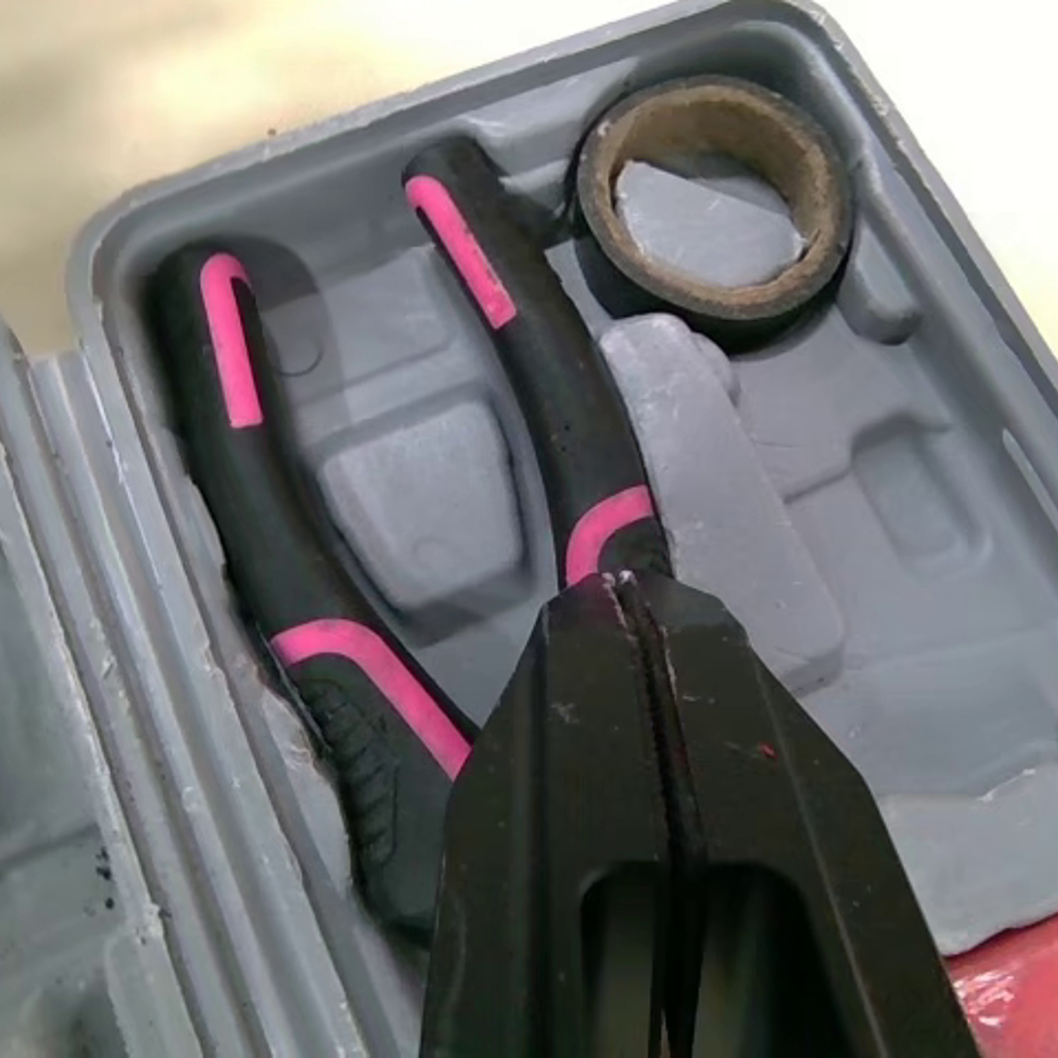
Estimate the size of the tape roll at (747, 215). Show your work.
True size ≈ 3.9 cm
Edge pixels: (579, 163), (846, 246)
Apparent size = √((846 − 579)² + (246 − 163)²) = 280 px
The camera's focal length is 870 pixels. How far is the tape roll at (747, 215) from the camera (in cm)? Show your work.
Distance from the camera = focal length × true size / apparent size = 870 × 3.9 / 280 = 12.1 cm
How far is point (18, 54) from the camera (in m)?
0.14
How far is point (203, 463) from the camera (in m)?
0.11
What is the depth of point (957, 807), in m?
0.10
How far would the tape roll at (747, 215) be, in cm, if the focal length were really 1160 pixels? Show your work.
Distance from the camera = focal length × true size / apparent size = 1160 × 3.9 / 280 = 16.2 cm
